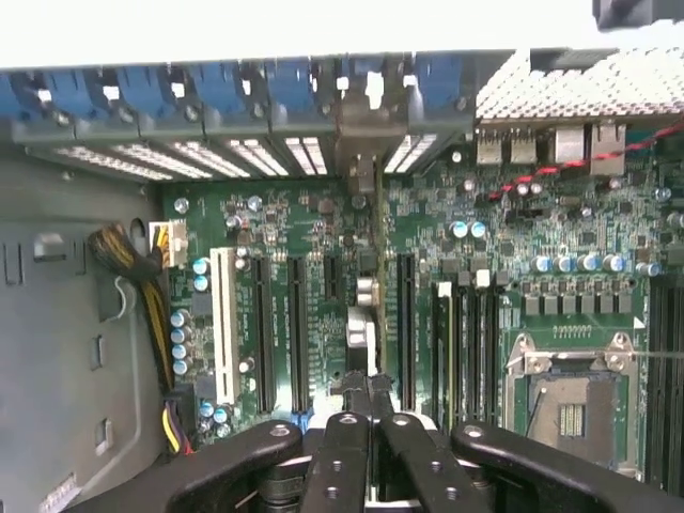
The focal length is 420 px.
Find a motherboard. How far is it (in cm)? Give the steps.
Position in the image: (490, 282)
Opposite edges: (170, 275), (652, 312)
Span in pixels = sqrt((652 - 170)**2 + (312 - 275)**2) = 483 px
True span ~ 27.8 cm
Depth = focal length * true span / span in pixels = 420 * 27.8 / 483 = 24.2 cm
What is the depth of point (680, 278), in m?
0.228
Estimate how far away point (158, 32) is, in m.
0.086
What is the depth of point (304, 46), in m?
0.085
